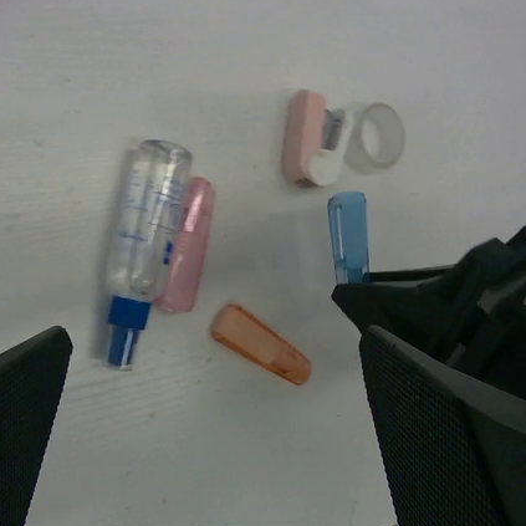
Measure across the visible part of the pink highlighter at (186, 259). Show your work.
True size ≈ 8.4 cm
Endpoints: (173, 311), (207, 181)
Size in the image = √((207 − 173)² + (311 − 181)²) = 134 px
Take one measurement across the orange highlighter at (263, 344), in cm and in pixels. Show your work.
True size ≈ 2.3 cm
Endpoints: (254, 360), (272, 331)
Size in the image = √((272 − 254)² + (360 − 331)²) = 34 px
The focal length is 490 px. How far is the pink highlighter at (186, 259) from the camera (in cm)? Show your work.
Depth = focal length × true size / size in the image = 490 × 8.4 / 134 = 30.7 cm
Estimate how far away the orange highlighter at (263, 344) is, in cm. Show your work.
Depth = focal length × true size / size in the image = 490 × 2.3 / 34 = 33.1 cm
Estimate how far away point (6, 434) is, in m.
0.109
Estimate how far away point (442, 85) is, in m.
0.427
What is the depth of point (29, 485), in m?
0.121
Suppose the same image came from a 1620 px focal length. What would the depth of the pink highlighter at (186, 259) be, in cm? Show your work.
Depth = focal length × true size / size in the image = 1620 × 8.4 / 134 = 101.6 cm
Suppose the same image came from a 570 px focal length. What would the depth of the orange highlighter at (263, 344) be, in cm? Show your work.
Depth = focal length × true size / size in the image = 570 × 2.3 / 34 = 38.6 cm
